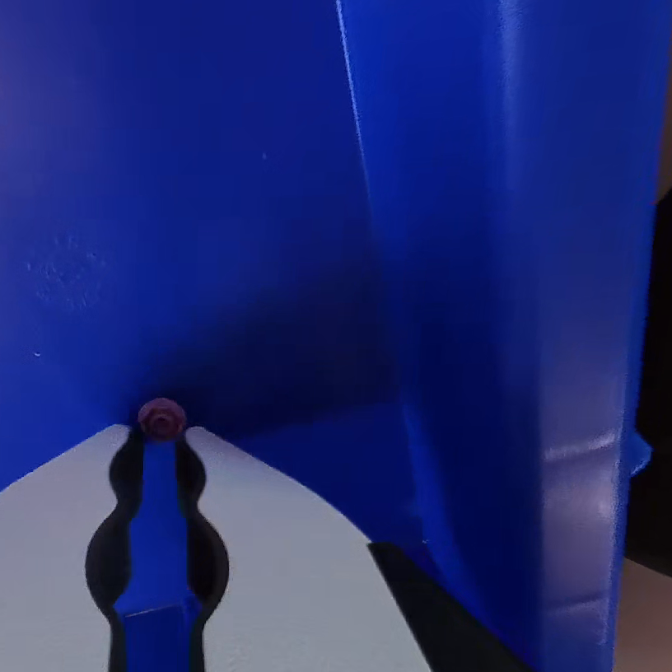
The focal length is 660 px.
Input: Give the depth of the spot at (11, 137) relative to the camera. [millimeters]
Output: Along the camera's viewing axis, the spot at (11, 137) is 107 mm out.
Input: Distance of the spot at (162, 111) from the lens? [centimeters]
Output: Measured from the camera, the spot at (162, 111) is 11.1 cm away.
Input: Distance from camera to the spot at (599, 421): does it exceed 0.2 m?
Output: No
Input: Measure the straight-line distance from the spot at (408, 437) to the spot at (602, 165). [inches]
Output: distance from the spot at (408, 437) to the spot at (602, 165) is roughly 3.0 in
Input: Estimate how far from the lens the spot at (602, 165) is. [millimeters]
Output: The distance between the lens and the spot at (602, 165) is 82 mm.
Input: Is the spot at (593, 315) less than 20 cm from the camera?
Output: Yes
